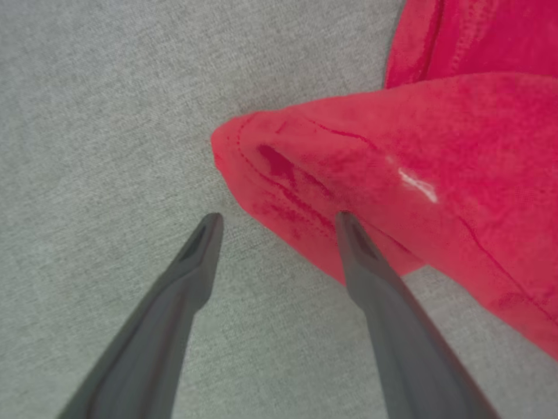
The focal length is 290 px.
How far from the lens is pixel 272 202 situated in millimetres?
112

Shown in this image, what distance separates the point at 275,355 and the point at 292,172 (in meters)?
0.080

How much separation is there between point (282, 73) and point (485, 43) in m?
0.081

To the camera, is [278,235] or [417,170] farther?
[278,235]

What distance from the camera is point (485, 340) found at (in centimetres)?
12.3

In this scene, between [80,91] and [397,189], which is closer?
[397,189]

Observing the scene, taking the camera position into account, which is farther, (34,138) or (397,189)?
(34,138)

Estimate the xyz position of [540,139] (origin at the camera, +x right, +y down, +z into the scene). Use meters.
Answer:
(0.093, -0.025, 0.094)

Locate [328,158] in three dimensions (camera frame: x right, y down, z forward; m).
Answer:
(0.017, -0.017, 0.096)

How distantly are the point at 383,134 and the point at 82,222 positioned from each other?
12.7 centimetres

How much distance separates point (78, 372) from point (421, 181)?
0.535 feet

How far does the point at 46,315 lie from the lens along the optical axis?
0.417ft

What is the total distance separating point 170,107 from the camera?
120 millimetres

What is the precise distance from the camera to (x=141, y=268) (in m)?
0.124

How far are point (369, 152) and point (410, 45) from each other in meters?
0.054

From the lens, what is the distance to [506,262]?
0.103 m

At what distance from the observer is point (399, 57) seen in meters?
0.110

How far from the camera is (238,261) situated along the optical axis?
4.83 inches

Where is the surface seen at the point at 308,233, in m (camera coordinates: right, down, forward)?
(0.012, 0.009, 0.115)

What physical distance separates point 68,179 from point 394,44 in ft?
0.484

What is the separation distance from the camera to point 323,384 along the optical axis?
0.417 ft
